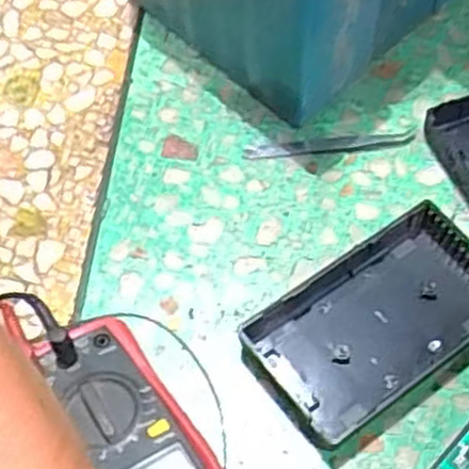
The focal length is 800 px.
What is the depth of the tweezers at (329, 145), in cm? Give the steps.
Edges: (243, 154), (415, 138)
Physical span across the view ≈ 11.7 cm
Span in the image = √((415 - 243)² + (154 - 138)²) = 173 px
Distance = focal length · physical span / span in the image = 800 · 11.7 / 173 = 54.1 cm
